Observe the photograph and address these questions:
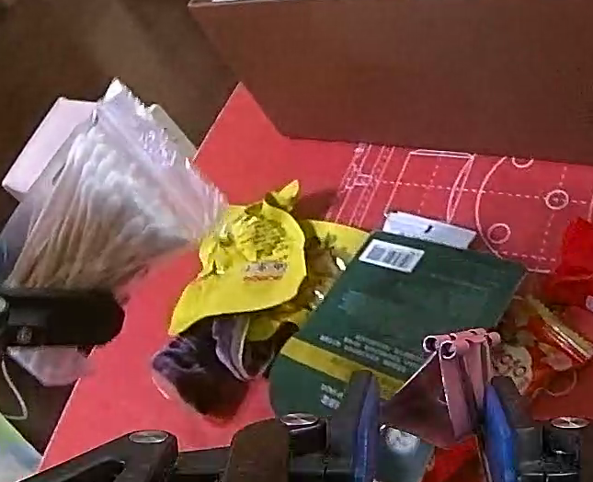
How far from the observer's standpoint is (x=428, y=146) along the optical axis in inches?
14.95

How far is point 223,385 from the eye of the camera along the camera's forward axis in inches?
13.55

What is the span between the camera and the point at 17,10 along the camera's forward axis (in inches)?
106.98

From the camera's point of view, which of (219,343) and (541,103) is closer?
(541,103)

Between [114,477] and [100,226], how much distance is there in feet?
0.42

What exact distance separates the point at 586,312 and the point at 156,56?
1776 mm

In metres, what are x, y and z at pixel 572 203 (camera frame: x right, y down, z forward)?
(0.136, -0.018, 0.321)

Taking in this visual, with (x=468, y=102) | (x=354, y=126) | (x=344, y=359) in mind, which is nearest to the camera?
(x=344, y=359)

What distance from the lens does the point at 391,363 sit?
283mm

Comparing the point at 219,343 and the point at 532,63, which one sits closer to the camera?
the point at 532,63

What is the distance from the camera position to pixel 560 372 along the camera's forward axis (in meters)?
0.27

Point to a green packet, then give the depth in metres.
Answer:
(404,318), 0.294 metres

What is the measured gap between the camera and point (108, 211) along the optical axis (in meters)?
0.21

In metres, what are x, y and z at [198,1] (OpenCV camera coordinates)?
(-0.059, -0.132, 0.368)

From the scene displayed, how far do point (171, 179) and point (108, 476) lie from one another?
4.96 inches

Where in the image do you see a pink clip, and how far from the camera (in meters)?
(459,373), 0.133 meters

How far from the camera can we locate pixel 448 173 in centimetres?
36.8

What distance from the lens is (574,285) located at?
28.4cm

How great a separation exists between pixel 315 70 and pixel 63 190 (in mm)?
185

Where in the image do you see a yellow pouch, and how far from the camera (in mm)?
[252,268], 365 mm
